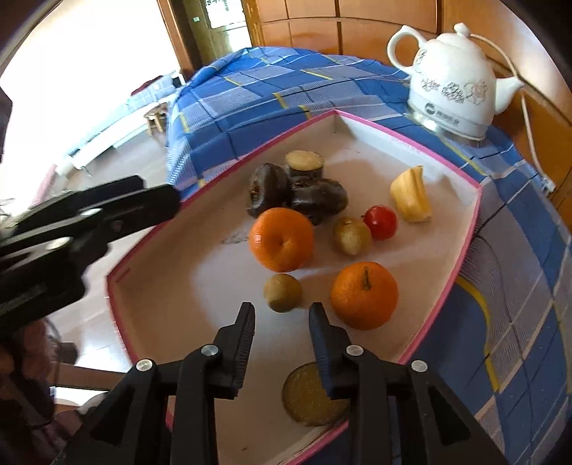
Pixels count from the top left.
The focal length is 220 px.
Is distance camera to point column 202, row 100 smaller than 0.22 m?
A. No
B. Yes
A.
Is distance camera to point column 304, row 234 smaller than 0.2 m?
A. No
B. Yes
B.
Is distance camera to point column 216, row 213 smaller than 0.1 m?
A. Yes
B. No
B.
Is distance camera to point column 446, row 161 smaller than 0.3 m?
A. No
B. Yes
B.
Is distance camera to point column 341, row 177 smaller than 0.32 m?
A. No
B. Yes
B.
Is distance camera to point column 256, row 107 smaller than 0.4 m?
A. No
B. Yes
B.
